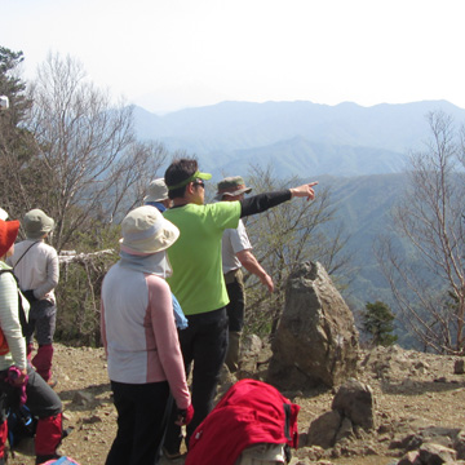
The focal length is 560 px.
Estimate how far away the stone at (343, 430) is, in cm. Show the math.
Edges: (347, 418), (336, 443)
True size ≈ 21.3 cm
Apparent size = √((347 − 336)² + (443 − 418)²) = 27 px
Distance from the camera = focal length × true size ÷ apparent size = 560 × 21.3 ÷ 27 = 441.8 cm
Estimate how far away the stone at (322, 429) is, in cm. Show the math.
Edges: (303, 445), (339, 413)
True size ≈ 37.6 cm
Apparent size = √((339 − 303)² + (445 − 413)²) = 48 px
Distance from the camera = focal length × true size ÷ apparent size = 560 × 37.6 ÷ 48 = 438.7 cm
